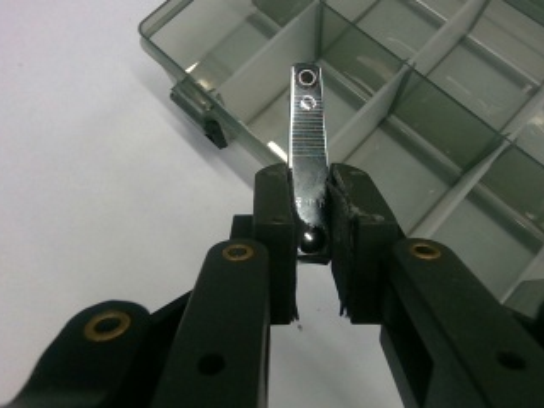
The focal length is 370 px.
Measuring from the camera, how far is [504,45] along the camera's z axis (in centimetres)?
18.5

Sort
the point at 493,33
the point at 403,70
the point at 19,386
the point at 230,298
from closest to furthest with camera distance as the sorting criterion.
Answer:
the point at 230,298 < the point at 403,70 < the point at 19,386 < the point at 493,33

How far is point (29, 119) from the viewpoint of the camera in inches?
7.85

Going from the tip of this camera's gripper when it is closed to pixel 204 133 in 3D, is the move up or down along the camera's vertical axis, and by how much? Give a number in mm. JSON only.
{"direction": "up", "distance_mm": 39}

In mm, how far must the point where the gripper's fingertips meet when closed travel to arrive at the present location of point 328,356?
73

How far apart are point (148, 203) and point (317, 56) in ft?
0.367

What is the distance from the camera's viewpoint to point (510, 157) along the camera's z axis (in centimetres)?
13.8

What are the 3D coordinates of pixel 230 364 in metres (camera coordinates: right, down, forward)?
(-0.005, 0.021, 0.048)

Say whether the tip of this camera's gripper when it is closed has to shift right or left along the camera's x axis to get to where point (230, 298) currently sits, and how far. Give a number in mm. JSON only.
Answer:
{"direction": "left", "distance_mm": 19}

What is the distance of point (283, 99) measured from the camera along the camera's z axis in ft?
0.615

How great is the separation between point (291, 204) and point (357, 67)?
114 millimetres

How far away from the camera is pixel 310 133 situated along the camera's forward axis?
10.6cm

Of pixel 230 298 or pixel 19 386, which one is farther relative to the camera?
pixel 19 386

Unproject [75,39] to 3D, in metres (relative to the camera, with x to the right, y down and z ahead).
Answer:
(-0.110, -0.092, 0.209)

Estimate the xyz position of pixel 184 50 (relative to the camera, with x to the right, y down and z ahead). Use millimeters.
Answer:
(-47, -83, 200)

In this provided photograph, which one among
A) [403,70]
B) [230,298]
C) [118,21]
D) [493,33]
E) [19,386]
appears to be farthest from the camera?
[118,21]

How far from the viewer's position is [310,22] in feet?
0.521

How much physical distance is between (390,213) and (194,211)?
0.117 meters

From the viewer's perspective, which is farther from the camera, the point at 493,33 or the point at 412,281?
the point at 493,33

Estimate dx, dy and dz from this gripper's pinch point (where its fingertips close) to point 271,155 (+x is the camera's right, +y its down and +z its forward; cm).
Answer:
(-1.2, -2.5, 3.0)

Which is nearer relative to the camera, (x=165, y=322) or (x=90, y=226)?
(x=165, y=322)

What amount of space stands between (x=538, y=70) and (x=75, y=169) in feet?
0.783

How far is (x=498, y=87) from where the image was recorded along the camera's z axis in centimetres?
18.1

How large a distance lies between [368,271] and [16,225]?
18.2cm

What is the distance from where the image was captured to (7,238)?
18.4cm

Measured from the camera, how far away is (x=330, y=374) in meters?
0.153

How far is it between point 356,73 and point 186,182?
98 mm
